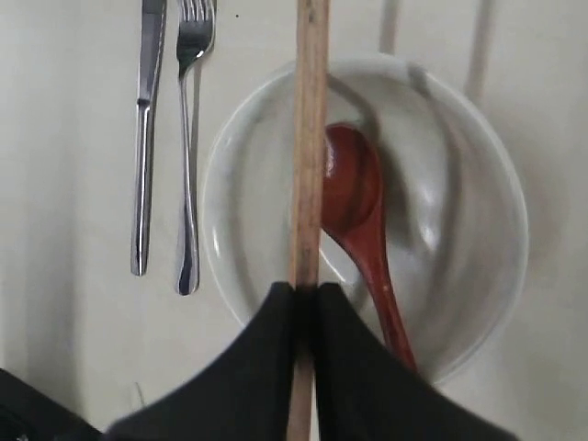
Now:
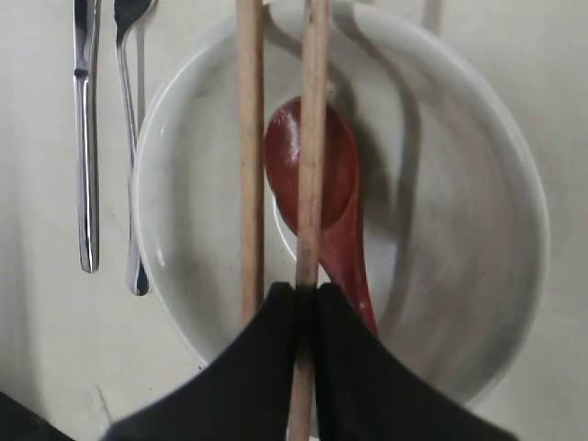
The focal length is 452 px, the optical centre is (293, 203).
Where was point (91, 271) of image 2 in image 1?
[139, 274]
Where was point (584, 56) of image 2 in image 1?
[562, 94]
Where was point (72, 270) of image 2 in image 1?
[121, 274]
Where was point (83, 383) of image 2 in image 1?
[123, 379]
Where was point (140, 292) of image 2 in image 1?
[183, 293]
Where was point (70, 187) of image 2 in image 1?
[125, 200]
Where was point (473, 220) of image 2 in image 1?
[476, 222]
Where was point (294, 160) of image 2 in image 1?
[331, 172]
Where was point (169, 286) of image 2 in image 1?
[224, 275]
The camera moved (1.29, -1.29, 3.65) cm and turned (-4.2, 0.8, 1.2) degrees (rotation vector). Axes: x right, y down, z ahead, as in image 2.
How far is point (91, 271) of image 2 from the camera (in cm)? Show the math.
Same point in image 1: (139, 274)
Lens distortion: small
Without the rotation = (139, 274) rotated by (4.2, -0.8, -1.2) degrees = (135, 244)
Shift in x = 135 - 91 = 44 px
Pixels from centre = 135 - 293 = -158 px
Depth = (focal length × move right - pixels from centre × move ahead) / shift = (452 × 1.29 - (-158) × 3.65) / 44 = (583.08 - (-576.7)) / 44 = 1159.78 / 44 = 26.4 cm
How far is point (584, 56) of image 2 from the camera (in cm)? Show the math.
Same point in image 1: (562, 94)
Lens distortion: small
Without the rotation = (562, 94) rotated by (4.2, -0.8, -1.2) degrees = (556, 54)
Shift in x = 556 - 584 = -28 px
Pixels from centre = 556 - 293 = 263 px
Depth = (focal length × move right - pixels from centre × move ahead) / shift = (452 × 1.29 - 263 × 3.65) / (-28) = (583.08 - 959.95) / (-28) = -376.87 / (-28) = 13.5 cm
